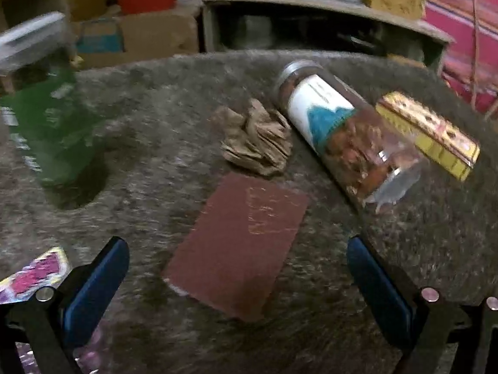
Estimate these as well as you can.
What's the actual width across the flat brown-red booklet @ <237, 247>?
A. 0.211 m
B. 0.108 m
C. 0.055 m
C.
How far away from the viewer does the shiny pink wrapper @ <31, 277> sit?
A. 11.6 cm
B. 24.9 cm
A.
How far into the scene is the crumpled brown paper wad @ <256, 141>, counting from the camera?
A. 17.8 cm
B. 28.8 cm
A.
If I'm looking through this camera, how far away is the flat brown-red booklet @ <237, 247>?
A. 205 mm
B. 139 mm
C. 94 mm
B.
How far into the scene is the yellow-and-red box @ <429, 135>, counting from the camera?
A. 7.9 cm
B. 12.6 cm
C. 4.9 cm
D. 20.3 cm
D.
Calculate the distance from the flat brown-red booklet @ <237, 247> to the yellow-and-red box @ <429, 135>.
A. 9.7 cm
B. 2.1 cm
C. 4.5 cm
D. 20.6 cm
D.
